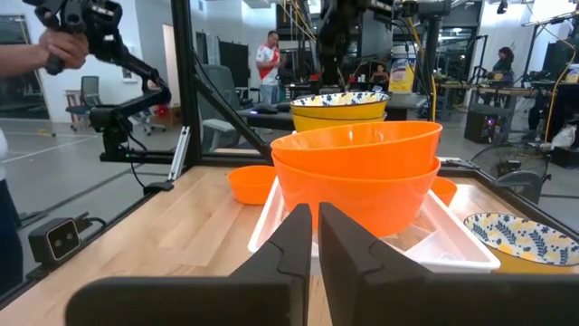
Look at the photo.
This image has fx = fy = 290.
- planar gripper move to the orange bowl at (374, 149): 3.6 centimetres to the right / 0.8 centimetres up
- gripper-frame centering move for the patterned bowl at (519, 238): 31.5 centimetres to the right / 18.4 centimetres down
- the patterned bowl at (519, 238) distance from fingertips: 44.2 centimetres
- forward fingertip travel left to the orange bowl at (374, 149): 5.4 centimetres
